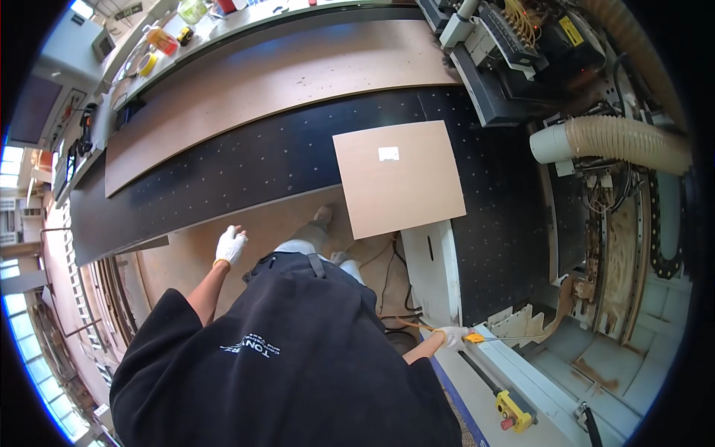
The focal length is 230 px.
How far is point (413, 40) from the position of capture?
627 millimetres

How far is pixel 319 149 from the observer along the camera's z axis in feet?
2.212

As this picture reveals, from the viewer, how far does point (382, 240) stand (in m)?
1.530

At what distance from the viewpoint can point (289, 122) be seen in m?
0.668

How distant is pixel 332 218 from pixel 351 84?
92.6cm

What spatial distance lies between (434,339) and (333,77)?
2.851ft

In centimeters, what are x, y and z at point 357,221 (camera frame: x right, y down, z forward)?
(2.5, -0.7, 66.6)

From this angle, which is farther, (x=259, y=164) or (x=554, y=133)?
(x=259, y=164)

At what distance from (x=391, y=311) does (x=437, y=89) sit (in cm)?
135.8

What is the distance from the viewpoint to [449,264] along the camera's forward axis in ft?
2.325

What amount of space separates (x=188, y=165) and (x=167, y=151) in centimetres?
13.7

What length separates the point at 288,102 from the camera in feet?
2.134

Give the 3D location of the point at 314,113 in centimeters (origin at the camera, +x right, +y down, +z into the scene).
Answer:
(-10.8, -35.1, 66.9)

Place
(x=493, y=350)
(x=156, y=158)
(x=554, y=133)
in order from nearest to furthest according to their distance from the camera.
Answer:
(x=554, y=133), (x=493, y=350), (x=156, y=158)

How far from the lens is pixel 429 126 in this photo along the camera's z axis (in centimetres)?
64.9

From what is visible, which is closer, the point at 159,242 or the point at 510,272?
the point at 510,272

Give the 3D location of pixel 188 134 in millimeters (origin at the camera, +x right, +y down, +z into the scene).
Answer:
(-589, -325, 647)

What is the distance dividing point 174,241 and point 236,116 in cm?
135.1

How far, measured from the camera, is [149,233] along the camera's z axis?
0.673m

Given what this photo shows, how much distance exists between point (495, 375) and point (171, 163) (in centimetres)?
131.4

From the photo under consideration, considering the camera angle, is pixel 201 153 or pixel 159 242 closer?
pixel 201 153

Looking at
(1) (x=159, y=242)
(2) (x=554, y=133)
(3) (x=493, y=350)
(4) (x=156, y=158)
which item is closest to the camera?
(2) (x=554, y=133)

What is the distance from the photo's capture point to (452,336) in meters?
0.608
